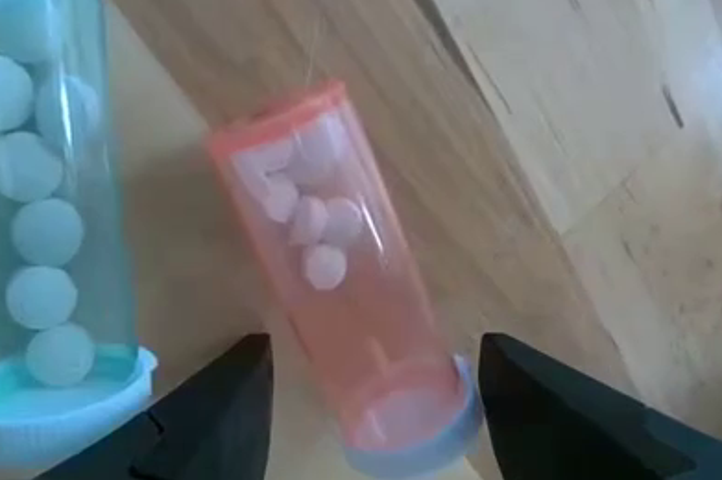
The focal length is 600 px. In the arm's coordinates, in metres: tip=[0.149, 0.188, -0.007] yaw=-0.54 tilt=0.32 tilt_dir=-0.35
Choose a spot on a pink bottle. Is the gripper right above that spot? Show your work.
Pink bottle: at (344, 283)
Spot straight below the gripper: (386, 358)
Error right in the picture ≈ -0.010 m
Error up in the picture ≈ 0.017 m
Picture right, in the arm's axes = (cos(yaw), sin(yaw)) = (cos(-0.54), sin(-0.54)) = (0.858, -0.514)
Picture up, in the arm's axes = (-sin(yaw), cos(yaw)) = (0.514, 0.858)
Move = error right × picture right + error up × picture up = -0.010 × (0.858, -0.514) + 0.017 × (0.514, 0.858) = (0.000, 0.020) m
Goal = tip + move = (0.149, 0.188) + (0.000, 0.020) = (0.149, 0.208) m
Length of the move = √(0.000² + 0.020²) = 0.02000 m
Lined up (within 0.02 m)? 0.02000 ≥ 0.02, so no
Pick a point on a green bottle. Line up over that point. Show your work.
Green bottle: at (21, 239)
Spot straight below the gripper: (386, 358)
Error right in the picture ≈ -0.058 m
Error up in the picture ≈ 0.027 m
Picture right, in the arm's axes = (cos(yaw), sin(yaw)) = (cos(-0.54), sin(-0.54)) = (0.858, -0.514)
Picture up, in the arm's axes = (-sin(yaw), cos(yaw)) = (0.514, 0.858)
Move = error right × picture right + error up × picture up = -0.058 × (0.858, -0.514) + 0.027 × (0.514, 0.858) = (-0.036, 0.053) m
Goal = tip + move = (0.149, 0.188) + (-0.036, 0.053) = (0.113, 0.241) m
Length of the move = √((-0.036)² + 0.053²) = 0.064 m
Lined up to begin with (within 0.02 m)? 0.064 ≥ 0.02, so no
